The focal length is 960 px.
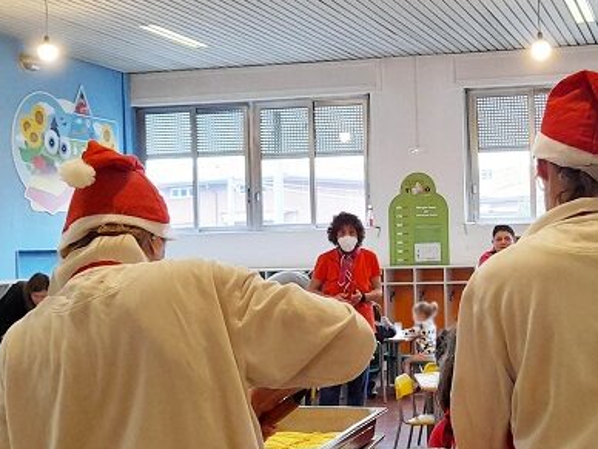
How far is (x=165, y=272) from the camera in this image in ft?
5.58

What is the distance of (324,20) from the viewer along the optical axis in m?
9.05

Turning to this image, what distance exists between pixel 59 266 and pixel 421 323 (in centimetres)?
674

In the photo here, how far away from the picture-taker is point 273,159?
37.9 ft

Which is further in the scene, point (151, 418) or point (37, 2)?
point (37, 2)

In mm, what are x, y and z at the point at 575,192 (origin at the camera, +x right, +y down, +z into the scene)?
(534, -63, 1838)

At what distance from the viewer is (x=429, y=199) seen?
10.4m

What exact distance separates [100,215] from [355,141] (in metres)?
9.54

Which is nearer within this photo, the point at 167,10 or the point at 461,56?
the point at 167,10

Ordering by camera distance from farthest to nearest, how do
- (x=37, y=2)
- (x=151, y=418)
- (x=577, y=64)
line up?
(x=577, y=64) > (x=37, y=2) > (x=151, y=418)

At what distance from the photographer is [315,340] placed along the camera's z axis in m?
1.68

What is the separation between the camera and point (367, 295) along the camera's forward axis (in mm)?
7763

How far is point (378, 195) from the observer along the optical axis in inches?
433

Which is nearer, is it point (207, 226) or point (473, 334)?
point (473, 334)

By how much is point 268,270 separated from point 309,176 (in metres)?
1.22

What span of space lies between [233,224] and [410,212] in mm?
2353

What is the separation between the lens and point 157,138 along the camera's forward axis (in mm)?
11932

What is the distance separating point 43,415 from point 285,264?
31.5 ft

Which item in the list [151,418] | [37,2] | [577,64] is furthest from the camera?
[577,64]

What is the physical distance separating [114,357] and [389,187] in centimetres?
943

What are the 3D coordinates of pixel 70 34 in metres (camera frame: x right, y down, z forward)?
(-2.23, -1.85, 9.56)

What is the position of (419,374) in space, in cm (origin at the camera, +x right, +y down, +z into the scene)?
(83, 103, 658)

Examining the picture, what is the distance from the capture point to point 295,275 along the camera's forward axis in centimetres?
282
